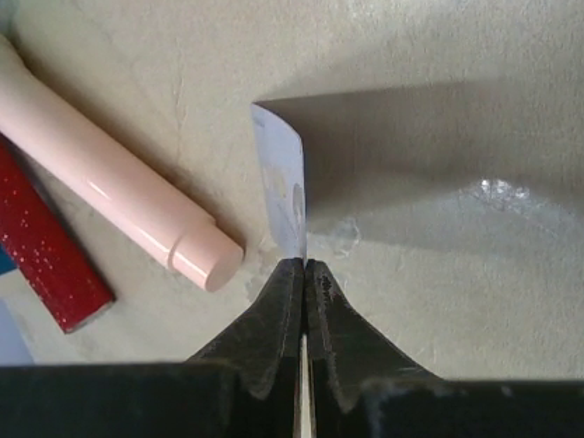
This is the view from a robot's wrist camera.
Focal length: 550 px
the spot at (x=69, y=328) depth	37.2 cm
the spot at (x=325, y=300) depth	11.1 cm
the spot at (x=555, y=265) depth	15.0 cm
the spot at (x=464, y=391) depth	3.3 cm
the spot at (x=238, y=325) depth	9.8 cm
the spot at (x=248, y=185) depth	23.0 cm
